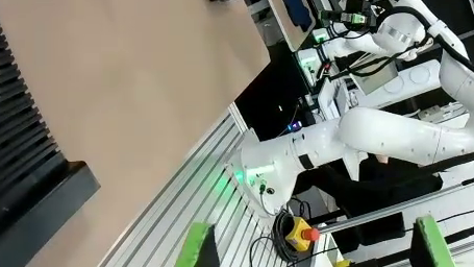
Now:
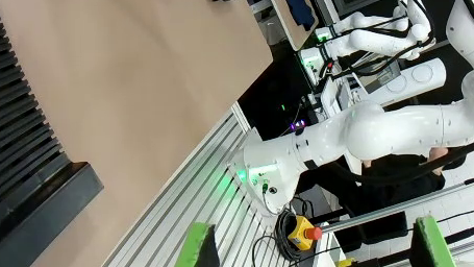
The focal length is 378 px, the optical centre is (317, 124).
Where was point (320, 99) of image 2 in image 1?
[317, 100]
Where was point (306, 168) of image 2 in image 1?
[304, 169]
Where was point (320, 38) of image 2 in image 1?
[317, 38]
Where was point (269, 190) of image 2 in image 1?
[266, 191]
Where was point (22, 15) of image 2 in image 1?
[19, 14]
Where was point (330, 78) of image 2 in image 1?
[328, 79]
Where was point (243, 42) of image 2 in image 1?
[240, 42]
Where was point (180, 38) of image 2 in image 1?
[177, 38]
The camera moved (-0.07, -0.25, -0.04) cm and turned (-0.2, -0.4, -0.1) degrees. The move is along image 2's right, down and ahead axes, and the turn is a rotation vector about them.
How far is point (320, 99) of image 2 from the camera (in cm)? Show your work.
In image 1: (317, 100)
Lens distortion: small
Without the rotation = (317, 100) rotated by (0.2, 0.4, 0.1) degrees = (320, 99)
Parallax in x = 320 − 320 = 0 px, too small to triangulate
Depth by eye ≈ 211.0 cm
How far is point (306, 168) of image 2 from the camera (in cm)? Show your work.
In image 1: (304, 169)
Lens distortion: small
Without the rotation = (304, 169) rotated by (0.2, 0.4, 0.1) degrees = (307, 168)
Parallax in x = 307 − 306 = 1 px, too small to triangulate
Depth by eye ≈ 102.0 cm
